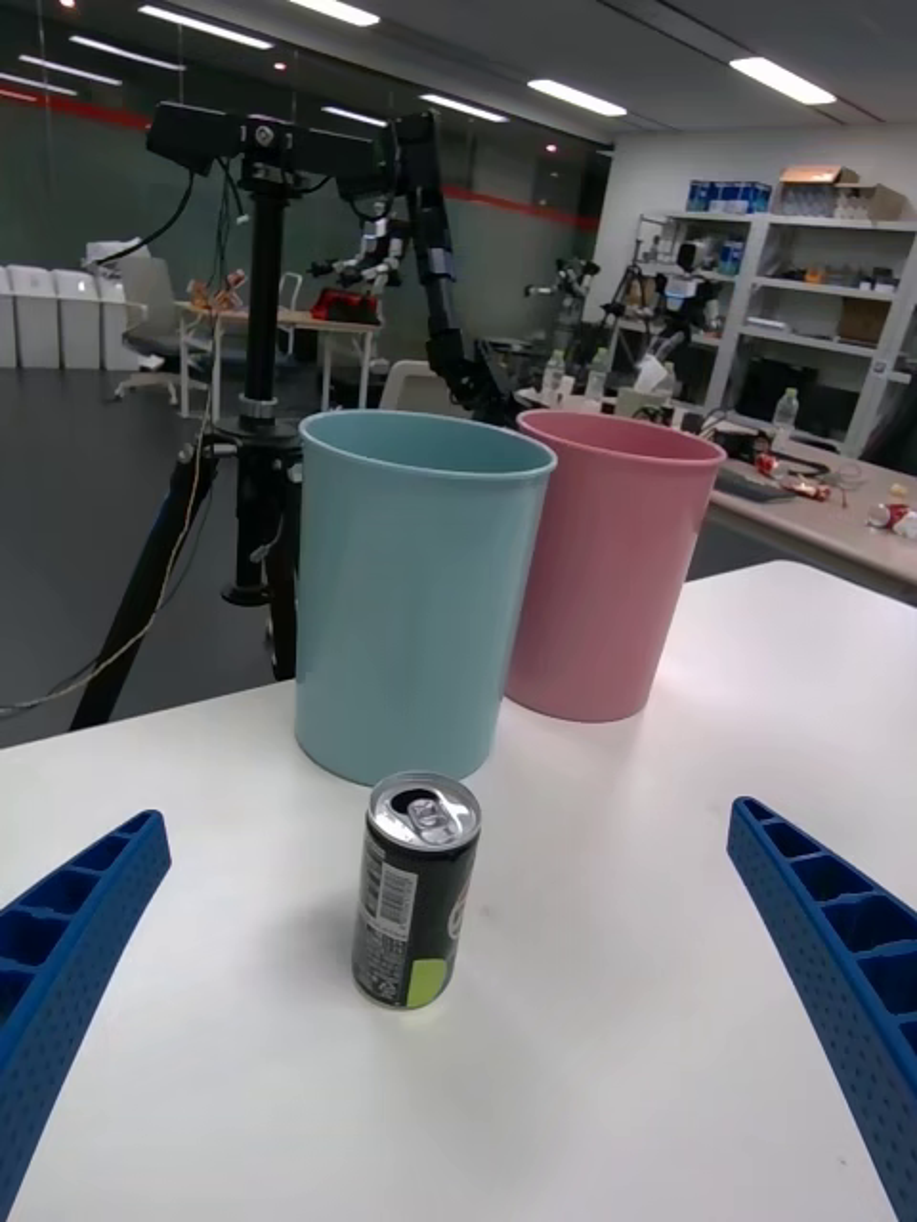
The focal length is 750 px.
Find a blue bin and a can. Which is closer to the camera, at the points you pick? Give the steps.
Blue bin: pixel (411, 590), depth ≈ 43.7 cm
Can: pixel (417, 888), depth ≈ 32.5 cm
Depths: 32.5 < 43.7
Closer to the camera: can
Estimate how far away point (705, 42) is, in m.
5.26
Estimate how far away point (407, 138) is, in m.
0.77
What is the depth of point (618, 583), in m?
0.56
